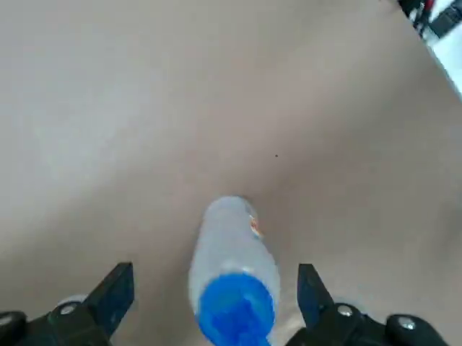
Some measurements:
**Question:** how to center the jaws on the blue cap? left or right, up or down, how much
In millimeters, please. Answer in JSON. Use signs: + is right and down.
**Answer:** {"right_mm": 10, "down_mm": 46}

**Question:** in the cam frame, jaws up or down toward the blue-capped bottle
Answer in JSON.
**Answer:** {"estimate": "down"}

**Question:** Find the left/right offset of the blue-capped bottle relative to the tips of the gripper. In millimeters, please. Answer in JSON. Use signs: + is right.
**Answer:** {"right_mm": 9}

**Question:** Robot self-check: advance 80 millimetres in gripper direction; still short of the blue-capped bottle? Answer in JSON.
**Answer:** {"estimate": false}

